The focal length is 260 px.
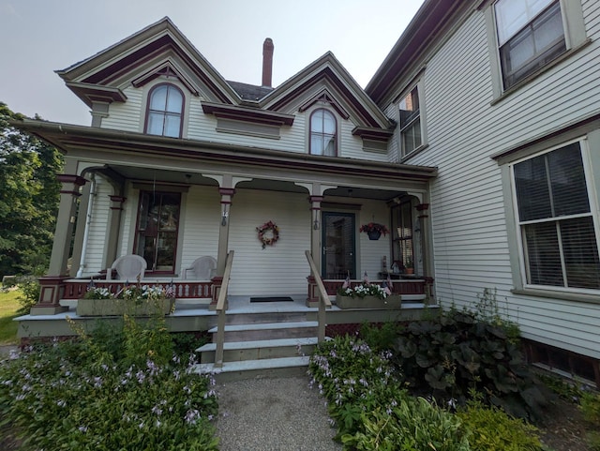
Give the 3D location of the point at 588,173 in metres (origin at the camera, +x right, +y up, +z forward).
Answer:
(3.81, 0.68, 3.42)

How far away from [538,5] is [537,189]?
2.98 m

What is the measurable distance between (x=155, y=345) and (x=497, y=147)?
6443 millimetres

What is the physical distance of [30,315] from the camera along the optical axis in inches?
168

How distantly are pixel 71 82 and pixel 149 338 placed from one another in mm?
6705

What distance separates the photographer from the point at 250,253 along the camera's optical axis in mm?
7094

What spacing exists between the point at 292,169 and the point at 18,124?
4793 mm

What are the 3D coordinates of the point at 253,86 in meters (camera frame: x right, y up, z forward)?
(-1.78, 5.31, 9.91)

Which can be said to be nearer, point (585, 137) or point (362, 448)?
point (362, 448)

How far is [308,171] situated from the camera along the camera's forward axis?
5.81m

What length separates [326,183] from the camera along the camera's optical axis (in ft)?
19.3

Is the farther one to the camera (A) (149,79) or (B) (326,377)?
(A) (149,79)

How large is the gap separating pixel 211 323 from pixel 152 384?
69.5 inches

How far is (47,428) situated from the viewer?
2463mm

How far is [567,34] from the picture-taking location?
3.71m

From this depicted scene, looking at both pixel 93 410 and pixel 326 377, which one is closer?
pixel 93 410

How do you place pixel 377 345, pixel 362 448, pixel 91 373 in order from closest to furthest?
pixel 362 448, pixel 91 373, pixel 377 345

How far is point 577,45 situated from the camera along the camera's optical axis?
3568mm

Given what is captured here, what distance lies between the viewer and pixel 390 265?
776cm

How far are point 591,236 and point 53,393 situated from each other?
6.64 m

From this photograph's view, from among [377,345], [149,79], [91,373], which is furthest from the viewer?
[149,79]

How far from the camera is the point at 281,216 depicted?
7.43 metres

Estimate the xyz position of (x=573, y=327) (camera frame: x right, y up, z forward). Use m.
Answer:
(3.69, -1.38, 3.50)
